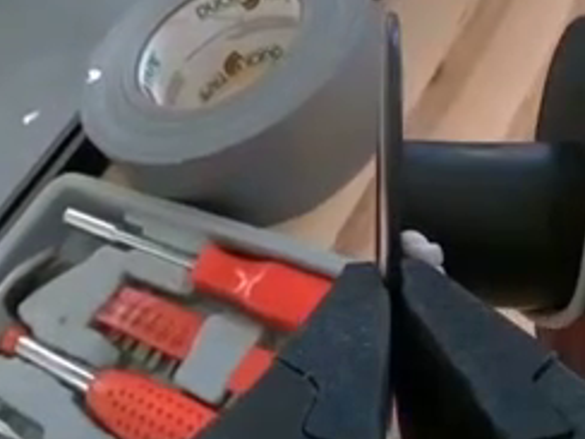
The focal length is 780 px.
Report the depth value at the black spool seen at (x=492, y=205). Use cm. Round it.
13 cm

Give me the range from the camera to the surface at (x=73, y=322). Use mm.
309 mm

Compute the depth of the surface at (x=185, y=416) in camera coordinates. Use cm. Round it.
26 cm

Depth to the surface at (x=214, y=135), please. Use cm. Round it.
29 cm

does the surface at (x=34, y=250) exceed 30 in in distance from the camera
No

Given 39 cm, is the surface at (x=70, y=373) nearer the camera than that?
Yes

